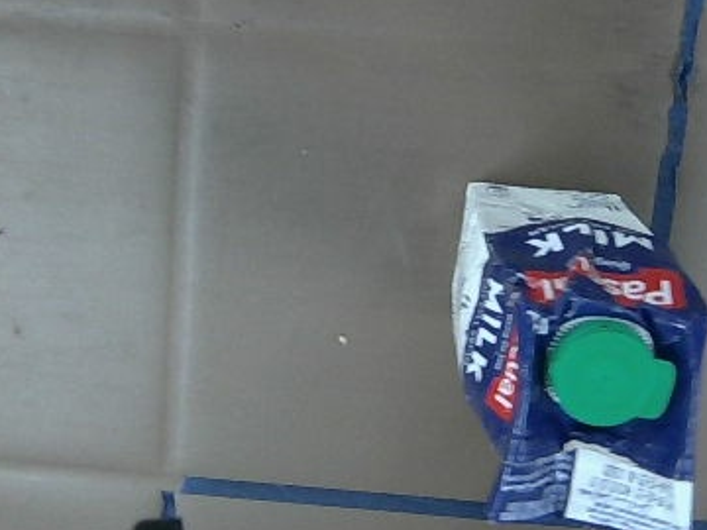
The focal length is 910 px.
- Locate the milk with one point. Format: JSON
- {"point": [584, 358]}
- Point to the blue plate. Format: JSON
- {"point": null}
